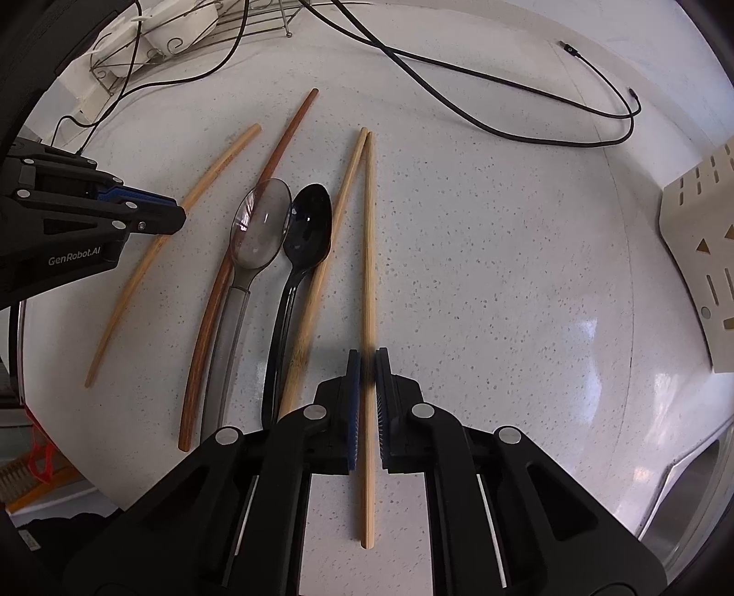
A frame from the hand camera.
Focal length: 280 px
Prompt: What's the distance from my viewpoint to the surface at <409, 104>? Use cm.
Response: 16.1 cm

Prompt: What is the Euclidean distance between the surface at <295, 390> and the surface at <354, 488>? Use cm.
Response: 6.2 cm

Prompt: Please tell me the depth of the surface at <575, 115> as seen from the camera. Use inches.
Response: 6.3 in

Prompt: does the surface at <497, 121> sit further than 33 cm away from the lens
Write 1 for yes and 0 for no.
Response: 0

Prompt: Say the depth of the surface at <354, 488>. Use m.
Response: 0.119 m

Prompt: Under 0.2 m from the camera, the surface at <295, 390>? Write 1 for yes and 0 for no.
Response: 1

